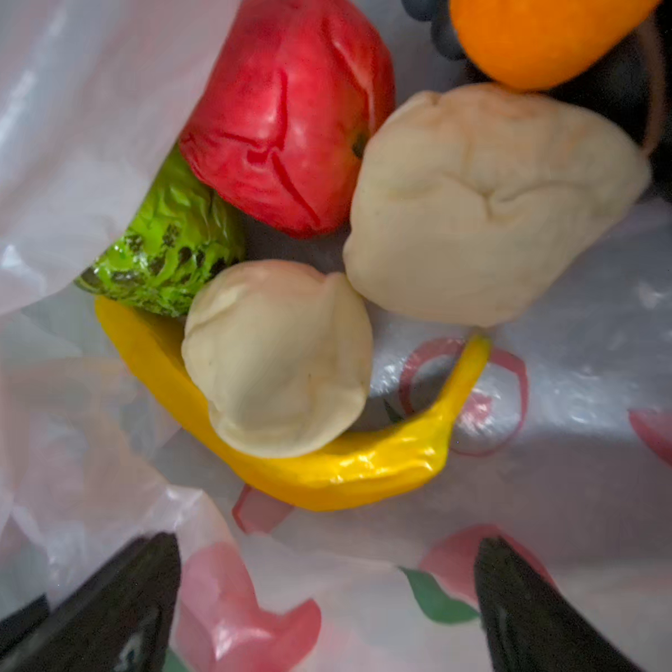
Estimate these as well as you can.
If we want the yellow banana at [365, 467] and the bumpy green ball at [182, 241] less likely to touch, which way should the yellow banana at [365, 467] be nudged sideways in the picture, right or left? right
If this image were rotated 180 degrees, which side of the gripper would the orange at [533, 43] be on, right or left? left
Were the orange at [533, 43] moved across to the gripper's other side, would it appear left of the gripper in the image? yes
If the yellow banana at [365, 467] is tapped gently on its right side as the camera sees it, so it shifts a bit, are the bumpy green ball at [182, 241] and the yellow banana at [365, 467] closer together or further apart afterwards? closer together
